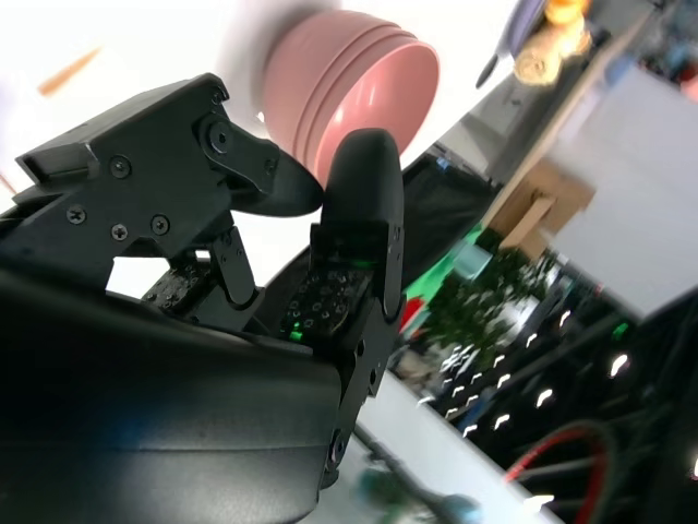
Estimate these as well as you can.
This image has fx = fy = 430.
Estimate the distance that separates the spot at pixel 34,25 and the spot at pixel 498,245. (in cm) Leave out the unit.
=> 212
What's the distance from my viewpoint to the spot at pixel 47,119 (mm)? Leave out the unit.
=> 209
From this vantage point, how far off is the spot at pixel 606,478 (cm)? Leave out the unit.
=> 324
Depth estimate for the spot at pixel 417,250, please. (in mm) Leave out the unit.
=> 1023
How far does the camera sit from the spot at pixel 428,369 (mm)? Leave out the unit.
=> 4822
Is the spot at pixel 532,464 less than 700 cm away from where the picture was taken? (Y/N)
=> Y
